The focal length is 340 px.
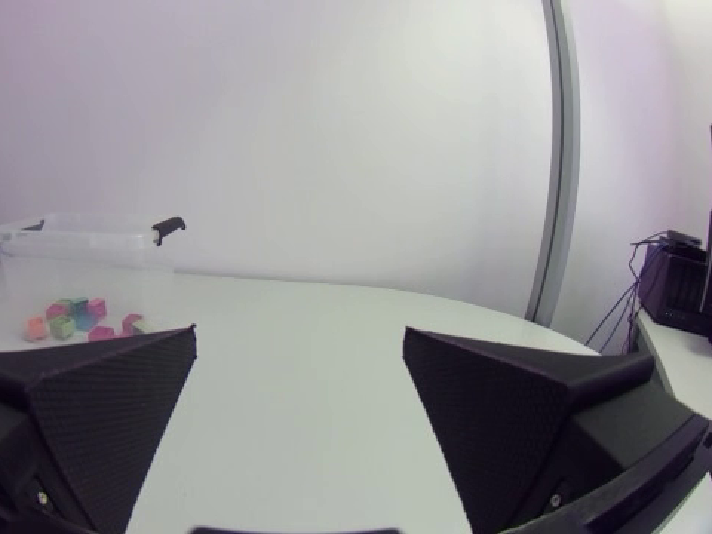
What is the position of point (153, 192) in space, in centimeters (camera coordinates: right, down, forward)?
(-48.4, -18.0, 69.4)

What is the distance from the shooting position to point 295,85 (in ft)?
2.25

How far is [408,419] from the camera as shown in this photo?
35.9cm

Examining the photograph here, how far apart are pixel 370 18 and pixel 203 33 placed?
0.41 meters

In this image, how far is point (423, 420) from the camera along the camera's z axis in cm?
35.8

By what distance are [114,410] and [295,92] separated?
2.538ft

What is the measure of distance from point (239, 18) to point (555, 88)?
0.75 meters

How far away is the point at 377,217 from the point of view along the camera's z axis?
0.81 meters

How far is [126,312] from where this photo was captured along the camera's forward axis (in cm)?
34.3

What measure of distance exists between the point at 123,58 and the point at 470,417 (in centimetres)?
95.7

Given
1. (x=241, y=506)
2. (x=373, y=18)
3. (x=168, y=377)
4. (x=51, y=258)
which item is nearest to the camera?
(x=168, y=377)

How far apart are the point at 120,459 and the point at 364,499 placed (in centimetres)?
25.5

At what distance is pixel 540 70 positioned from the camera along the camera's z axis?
76.9cm

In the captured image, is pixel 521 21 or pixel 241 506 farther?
pixel 521 21

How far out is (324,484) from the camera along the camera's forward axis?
25.5 cm

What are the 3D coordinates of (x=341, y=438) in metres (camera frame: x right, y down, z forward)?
(-0.009, 0.177, 0.318)

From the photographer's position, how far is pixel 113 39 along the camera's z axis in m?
0.55

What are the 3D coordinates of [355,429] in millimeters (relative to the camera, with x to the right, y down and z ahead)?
(4, 174, 334)

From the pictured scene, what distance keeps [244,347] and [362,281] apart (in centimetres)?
42.9

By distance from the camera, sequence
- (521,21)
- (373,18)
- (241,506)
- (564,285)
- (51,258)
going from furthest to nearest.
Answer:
(564,285), (521,21), (373,18), (51,258), (241,506)

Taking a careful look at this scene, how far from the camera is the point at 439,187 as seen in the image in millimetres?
816

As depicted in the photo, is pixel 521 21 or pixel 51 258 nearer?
pixel 51 258

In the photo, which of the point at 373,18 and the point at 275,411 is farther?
the point at 373,18
